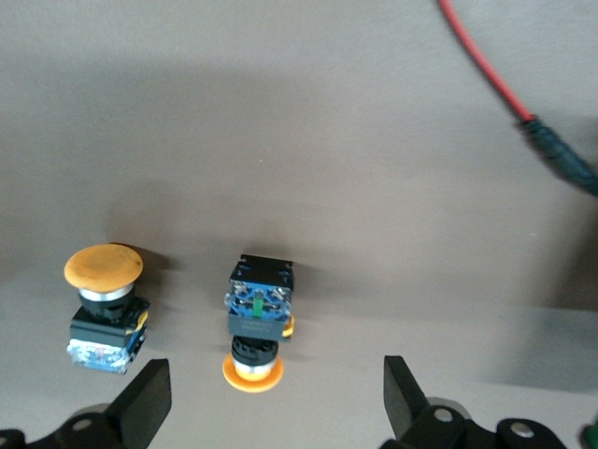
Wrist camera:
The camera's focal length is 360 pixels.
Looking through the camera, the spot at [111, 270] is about 19.8 centimeters away.
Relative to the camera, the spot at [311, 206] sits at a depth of 20.4 centimeters.
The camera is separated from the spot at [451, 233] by 20.9 centimeters.
